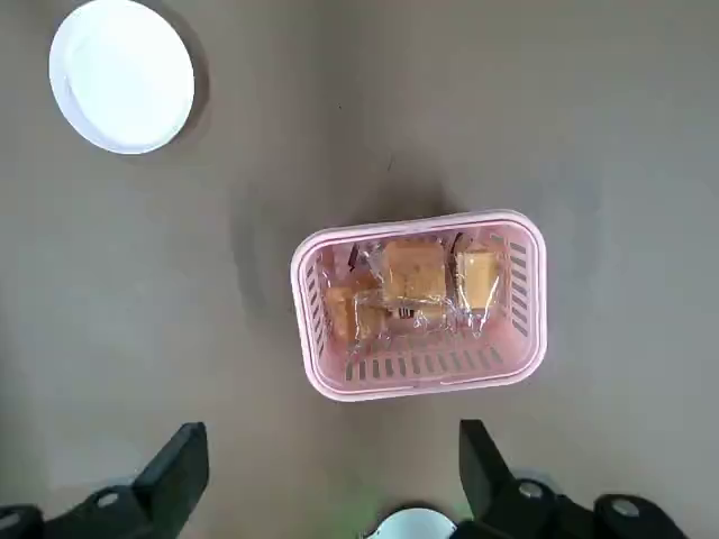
Input: Where along the depth axis is the surface at [102, 64], counting from the camera?
Output: 559 millimetres.
Input: In three-dimensional space, how far apart are the surface at [469, 357] and the basket at [336, 370]?
Output: 166 millimetres.
Input: Depth comparison between the surface at [299, 291] and the surface at [303, 120]: which is farther?
Output: The surface at [303, 120].
Input: In this picture, how far from the camera is the basket at [336, 370]?
Output: 538 millimetres.
Input: closest to cam between the surface at [157, 394] and the surface at [469, 357]?
Output: The surface at [469, 357].
